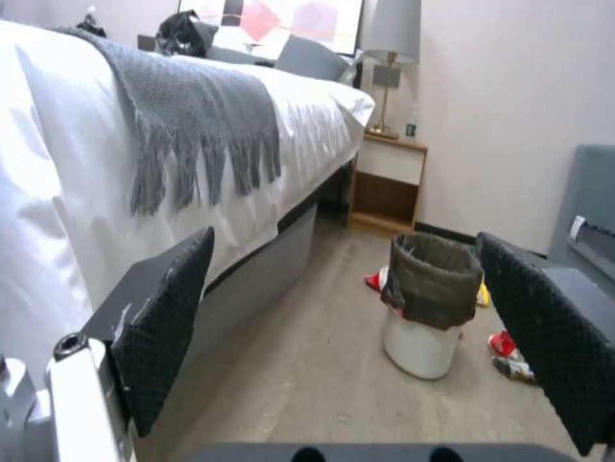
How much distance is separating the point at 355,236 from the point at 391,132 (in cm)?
52.9

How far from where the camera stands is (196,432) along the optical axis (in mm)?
630

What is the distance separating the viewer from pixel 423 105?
1.958 metres

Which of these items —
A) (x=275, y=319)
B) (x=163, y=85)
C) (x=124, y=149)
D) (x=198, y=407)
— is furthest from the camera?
(x=275, y=319)

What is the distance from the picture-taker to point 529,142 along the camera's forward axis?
5.981ft

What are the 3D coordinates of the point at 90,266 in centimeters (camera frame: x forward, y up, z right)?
(34.4, -2.6, -23.5)

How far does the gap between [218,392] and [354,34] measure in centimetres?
173.7

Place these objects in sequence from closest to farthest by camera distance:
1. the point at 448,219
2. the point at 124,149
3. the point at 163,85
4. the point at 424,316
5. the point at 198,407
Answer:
the point at 124,149
the point at 163,85
the point at 198,407
the point at 424,316
the point at 448,219

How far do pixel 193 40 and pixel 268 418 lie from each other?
1671mm

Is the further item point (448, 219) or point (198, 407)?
point (448, 219)

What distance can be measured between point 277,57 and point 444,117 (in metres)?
1.084

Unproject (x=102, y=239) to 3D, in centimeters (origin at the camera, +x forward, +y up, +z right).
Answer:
(36.0, -0.4, -23.2)

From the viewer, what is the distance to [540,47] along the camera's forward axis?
5.670 ft

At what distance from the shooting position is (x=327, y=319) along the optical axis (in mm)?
1067

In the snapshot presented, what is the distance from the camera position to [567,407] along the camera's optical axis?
81 mm

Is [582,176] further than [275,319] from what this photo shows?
Yes

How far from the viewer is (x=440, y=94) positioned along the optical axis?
1.918 m

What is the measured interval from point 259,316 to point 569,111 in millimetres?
1920

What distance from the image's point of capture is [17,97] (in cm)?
28.8

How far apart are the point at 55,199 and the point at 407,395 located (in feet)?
2.666

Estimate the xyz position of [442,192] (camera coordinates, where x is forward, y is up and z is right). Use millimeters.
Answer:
(2020, 203, 883)

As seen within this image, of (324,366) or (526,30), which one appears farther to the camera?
(526,30)

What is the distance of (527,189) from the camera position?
1.869 metres
